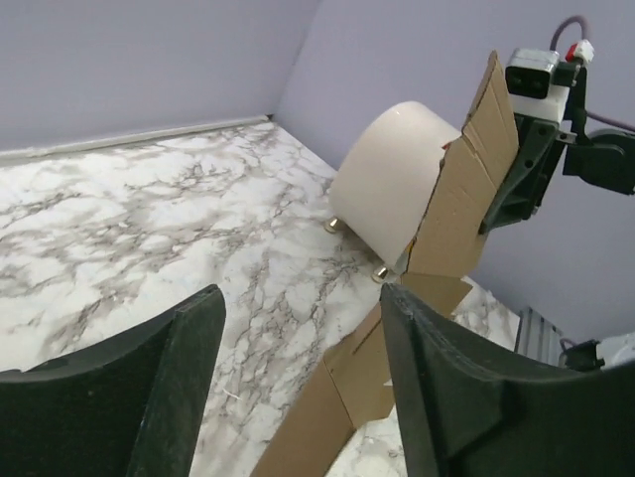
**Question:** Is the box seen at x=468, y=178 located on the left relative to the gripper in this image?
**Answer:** No.

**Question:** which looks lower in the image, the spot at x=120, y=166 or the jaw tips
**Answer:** The jaw tips are lower in the image.

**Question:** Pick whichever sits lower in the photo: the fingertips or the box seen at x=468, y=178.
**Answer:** In the photo, the fingertips appear lower than the box seen at x=468, y=178.

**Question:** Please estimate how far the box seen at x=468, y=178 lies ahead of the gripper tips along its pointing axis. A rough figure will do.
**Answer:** That'd be 5 inches.

